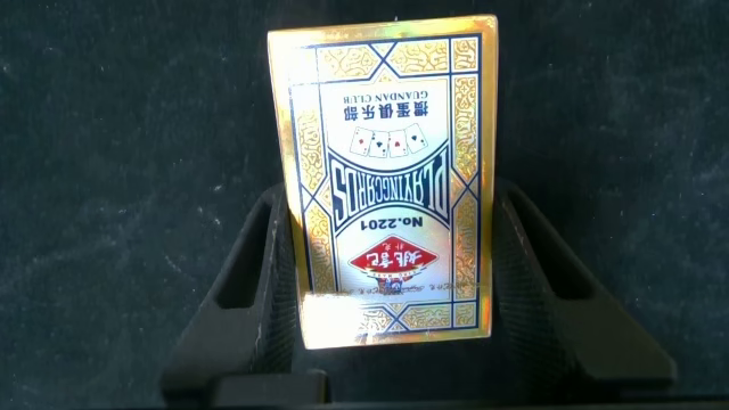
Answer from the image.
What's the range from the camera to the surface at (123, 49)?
Approx. 106mm
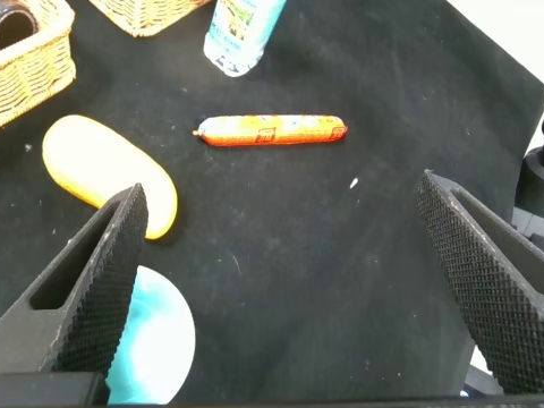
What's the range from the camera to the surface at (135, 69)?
Approx. 360mm
